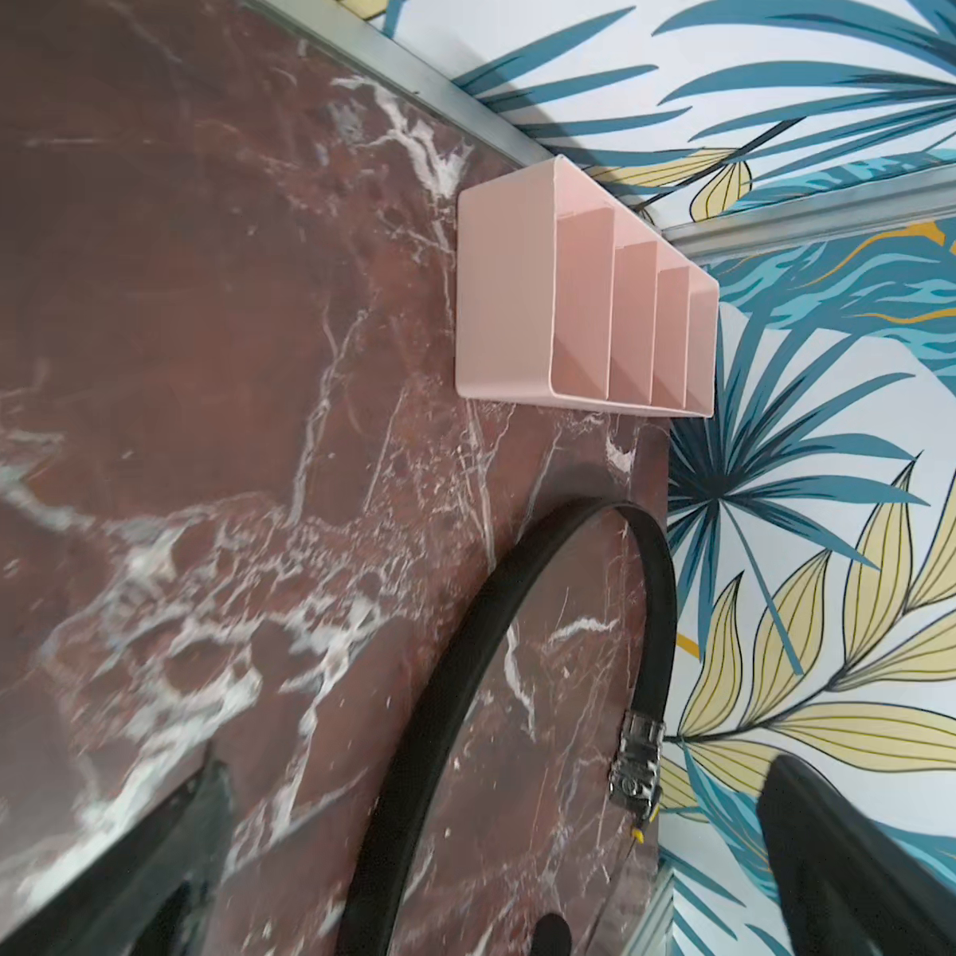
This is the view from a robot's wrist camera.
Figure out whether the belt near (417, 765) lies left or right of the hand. left
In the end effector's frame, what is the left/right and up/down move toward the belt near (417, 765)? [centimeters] left: 4.5, down: 17.9
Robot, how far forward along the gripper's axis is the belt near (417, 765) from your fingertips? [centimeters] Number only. 13.5
